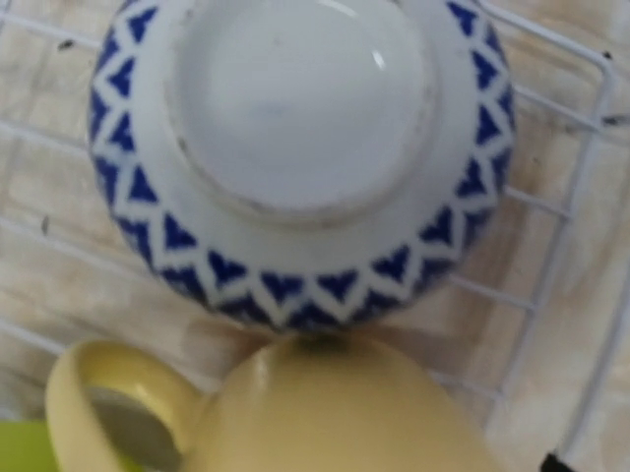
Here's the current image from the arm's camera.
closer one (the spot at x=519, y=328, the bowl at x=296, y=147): the bowl at x=296, y=147
